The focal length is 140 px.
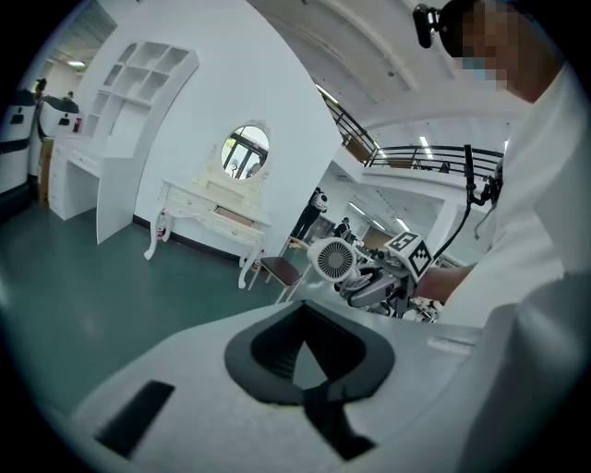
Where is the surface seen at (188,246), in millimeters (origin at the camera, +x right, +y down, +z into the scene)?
(-1254, 129, 1388)

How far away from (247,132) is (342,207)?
13.287 feet

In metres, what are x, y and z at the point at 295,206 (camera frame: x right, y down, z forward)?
(-0.016, -0.340, 1.622)

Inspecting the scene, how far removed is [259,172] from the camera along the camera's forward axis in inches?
52.27

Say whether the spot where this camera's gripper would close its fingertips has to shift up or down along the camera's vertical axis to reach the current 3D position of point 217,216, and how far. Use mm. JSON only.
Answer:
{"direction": "up", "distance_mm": 171}

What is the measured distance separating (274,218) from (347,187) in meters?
3.685

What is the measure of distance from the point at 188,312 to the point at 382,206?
17.002 feet

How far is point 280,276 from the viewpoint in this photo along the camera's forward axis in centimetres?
117.7

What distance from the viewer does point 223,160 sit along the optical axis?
3.854ft

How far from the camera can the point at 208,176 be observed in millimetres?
1168

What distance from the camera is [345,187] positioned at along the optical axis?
436.0 cm

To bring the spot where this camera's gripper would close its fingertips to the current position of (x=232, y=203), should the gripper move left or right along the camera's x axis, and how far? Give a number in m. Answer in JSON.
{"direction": "left", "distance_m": 0.554}

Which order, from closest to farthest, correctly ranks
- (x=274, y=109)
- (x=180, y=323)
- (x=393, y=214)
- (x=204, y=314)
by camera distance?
1. (x=180, y=323)
2. (x=204, y=314)
3. (x=274, y=109)
4. (x=393, y=214)

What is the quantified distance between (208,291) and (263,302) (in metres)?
0.544

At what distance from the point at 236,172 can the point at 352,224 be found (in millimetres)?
4677

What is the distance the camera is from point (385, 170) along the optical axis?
8.897ft

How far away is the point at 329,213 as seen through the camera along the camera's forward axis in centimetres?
457.1

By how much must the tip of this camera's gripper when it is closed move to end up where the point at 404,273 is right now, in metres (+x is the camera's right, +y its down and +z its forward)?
(0.186, 0.016, 0.098)

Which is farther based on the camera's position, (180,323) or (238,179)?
(238,179)

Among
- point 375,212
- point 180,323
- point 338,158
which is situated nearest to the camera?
point 180,323

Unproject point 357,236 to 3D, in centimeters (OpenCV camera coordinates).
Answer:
(244.9, 3.4, 528.8)

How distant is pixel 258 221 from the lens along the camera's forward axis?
1.119 metres

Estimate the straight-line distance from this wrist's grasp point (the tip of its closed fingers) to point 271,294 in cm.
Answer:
153.5

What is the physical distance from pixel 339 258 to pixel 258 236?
788mm

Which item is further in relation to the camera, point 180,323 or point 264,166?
point 264,166

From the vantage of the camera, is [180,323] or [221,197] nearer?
[180,323]

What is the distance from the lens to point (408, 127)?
2947mm
